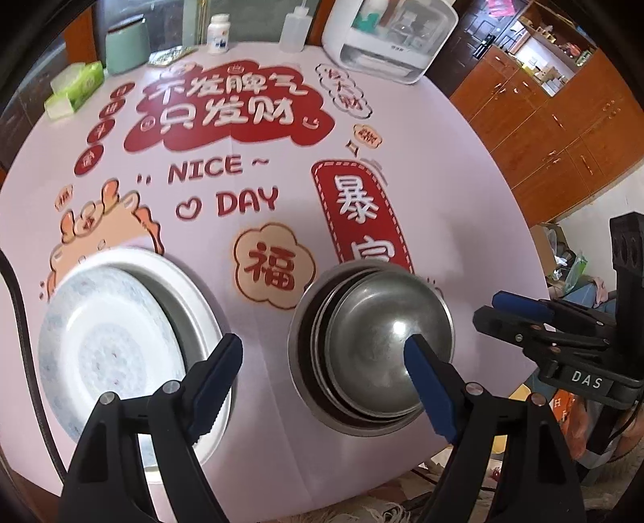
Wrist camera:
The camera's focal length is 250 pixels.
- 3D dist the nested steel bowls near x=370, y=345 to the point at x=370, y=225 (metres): 0.162
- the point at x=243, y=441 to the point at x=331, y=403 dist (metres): 0.098
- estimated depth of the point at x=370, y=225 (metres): 0.291
